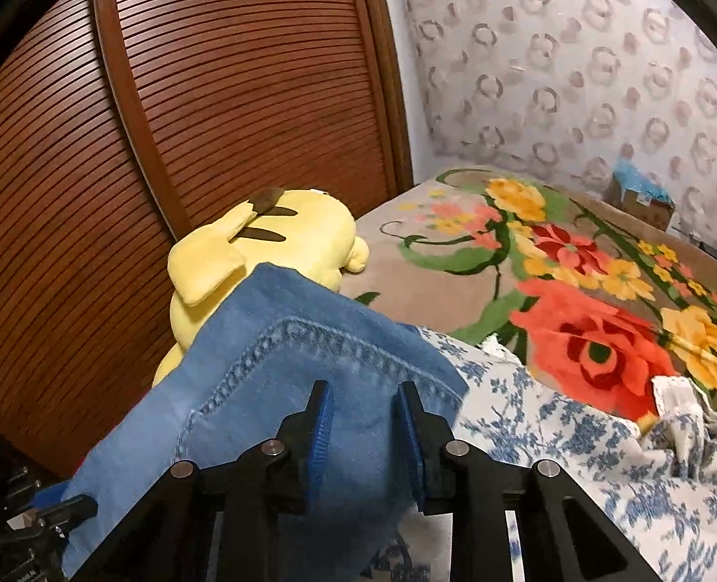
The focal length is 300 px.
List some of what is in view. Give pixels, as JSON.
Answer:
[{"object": "yellow plush", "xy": [268, 253]}]

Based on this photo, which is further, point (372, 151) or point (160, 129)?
point (372, 151)

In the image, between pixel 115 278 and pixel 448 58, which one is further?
pixel 448 58

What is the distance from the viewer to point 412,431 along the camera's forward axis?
0.092 metres

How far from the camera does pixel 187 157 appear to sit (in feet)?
1.513

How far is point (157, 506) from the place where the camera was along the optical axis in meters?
0.052

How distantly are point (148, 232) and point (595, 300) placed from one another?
891 mm

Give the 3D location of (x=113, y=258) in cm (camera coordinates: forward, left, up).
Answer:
(44.4, 45.6, 7.2)

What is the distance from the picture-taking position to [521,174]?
4.809ft

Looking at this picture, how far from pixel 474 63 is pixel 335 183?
3.969ft

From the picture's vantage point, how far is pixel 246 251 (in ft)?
1.433

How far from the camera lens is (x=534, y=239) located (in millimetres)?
667

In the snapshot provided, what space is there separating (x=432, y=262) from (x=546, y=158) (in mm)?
1265

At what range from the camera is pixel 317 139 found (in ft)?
2.246

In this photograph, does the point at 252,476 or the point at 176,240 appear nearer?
the point at 252,476

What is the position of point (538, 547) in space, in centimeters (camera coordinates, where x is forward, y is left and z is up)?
(4.5, -4.4, -6.1)

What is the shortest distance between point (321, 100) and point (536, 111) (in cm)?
120.8

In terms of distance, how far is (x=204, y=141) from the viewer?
477 mm
